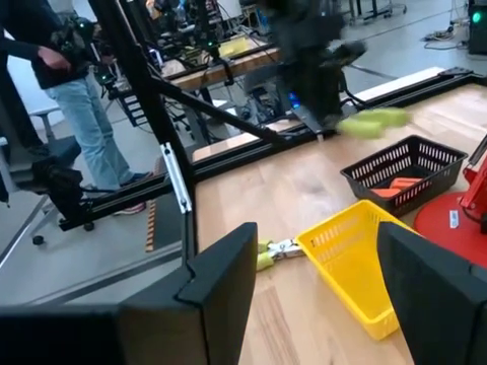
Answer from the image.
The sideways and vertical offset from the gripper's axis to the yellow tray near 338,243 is 5 cm to the right and 17 cm down.
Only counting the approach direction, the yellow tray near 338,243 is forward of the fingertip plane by 28 cm.
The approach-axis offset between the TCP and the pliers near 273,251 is 30 cm.
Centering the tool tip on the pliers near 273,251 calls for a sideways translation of 4 cm to the left.
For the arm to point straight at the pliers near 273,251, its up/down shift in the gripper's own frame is 20 cm down.
